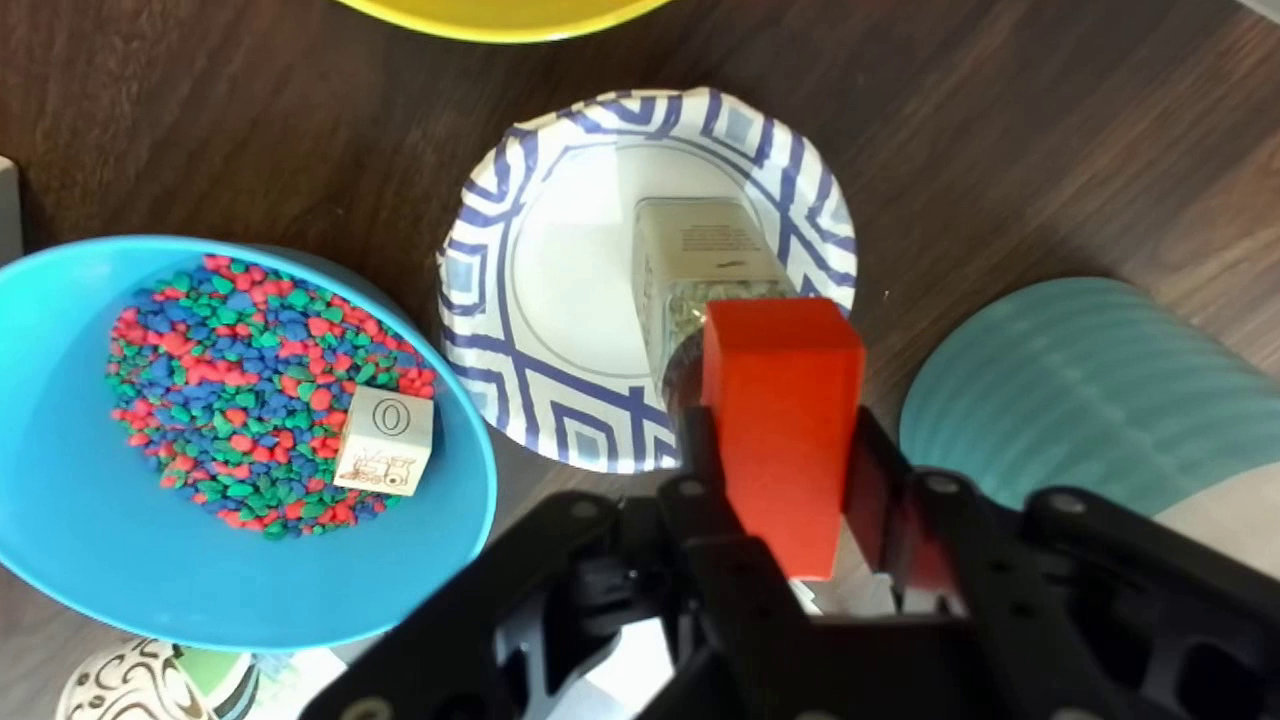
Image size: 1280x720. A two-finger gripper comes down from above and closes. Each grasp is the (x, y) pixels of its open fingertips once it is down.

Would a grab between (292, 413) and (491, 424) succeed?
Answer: No

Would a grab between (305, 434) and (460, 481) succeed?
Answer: No

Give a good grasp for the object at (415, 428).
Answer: [[389, 505], [398, 363]]

